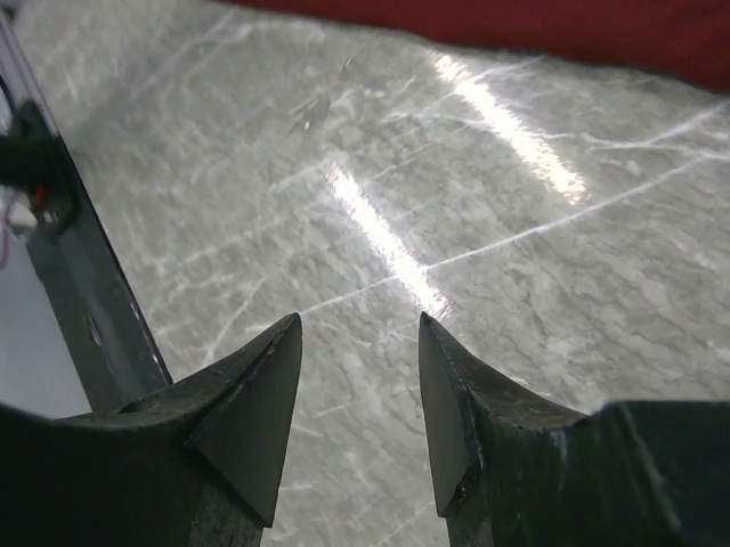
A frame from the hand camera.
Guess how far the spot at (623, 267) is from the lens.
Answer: 9.5 in from the camera.
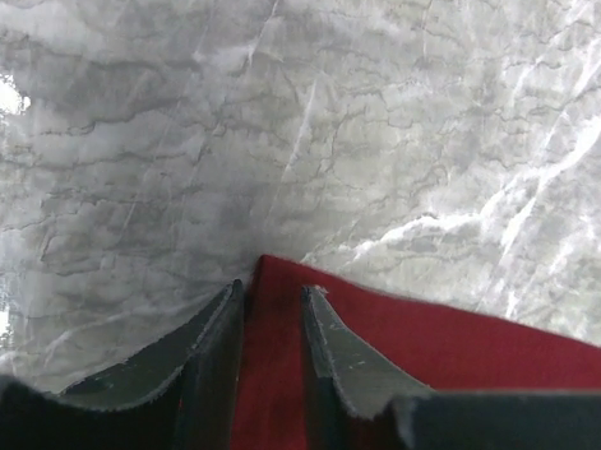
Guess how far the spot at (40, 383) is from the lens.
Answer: 5.3 in from the camera.
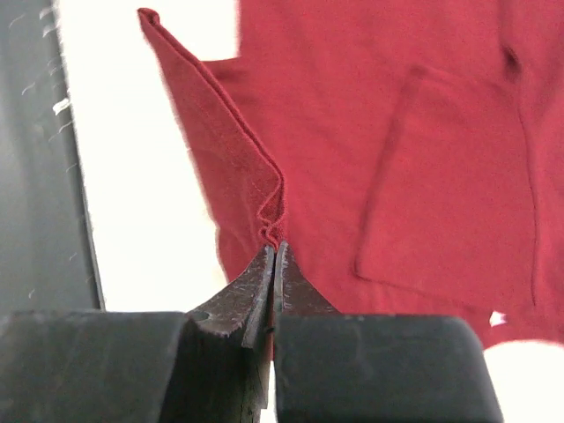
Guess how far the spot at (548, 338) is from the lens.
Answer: 13.2 in from the camera.
